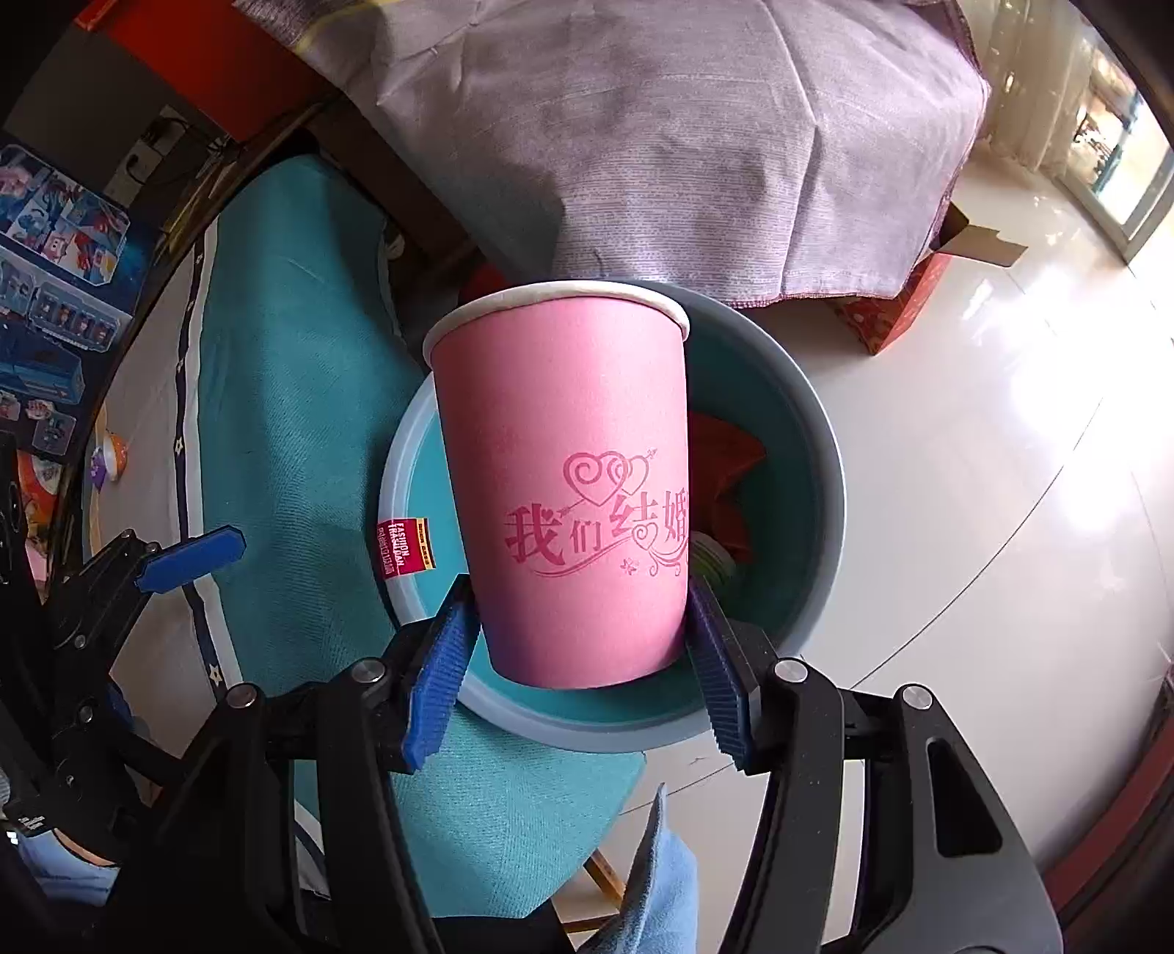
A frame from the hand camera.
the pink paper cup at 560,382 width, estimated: 54 millimeters.
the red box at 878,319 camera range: 507 millimeters.
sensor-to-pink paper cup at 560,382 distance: 87 millimeters.
